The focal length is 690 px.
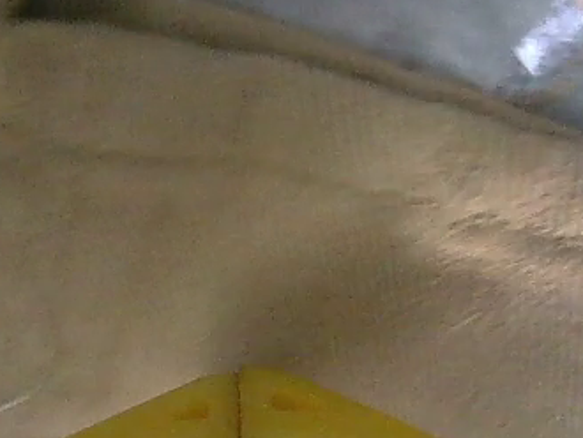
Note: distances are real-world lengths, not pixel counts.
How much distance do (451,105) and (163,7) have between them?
0.110 feet

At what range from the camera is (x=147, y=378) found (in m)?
0.101

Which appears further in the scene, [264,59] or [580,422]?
[580,422]

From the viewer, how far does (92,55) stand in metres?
0.073

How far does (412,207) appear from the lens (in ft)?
0.277

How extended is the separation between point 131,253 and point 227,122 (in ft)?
0.075

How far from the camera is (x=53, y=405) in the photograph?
105mm

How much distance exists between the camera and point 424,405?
0.332 ft

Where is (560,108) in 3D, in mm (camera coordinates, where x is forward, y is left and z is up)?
(79, -30, 12)

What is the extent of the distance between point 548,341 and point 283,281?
0.036 meters

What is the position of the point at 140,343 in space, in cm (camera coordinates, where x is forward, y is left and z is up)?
(9.7, 2.1, -1.7)

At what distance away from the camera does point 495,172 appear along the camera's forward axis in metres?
0.081

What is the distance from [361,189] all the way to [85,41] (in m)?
0.036

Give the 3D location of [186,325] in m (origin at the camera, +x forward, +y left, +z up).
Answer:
(0.096, 0.015, -0.015)

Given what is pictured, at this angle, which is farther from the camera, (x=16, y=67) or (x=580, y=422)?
(x=580, y=422)

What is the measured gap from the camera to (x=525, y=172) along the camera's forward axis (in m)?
0.082

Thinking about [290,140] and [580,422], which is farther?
[580,422]

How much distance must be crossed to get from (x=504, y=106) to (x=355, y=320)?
3.4 centimetres

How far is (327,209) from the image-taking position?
8.5cm

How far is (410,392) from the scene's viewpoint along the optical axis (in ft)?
0.328

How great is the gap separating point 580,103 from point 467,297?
28 mm
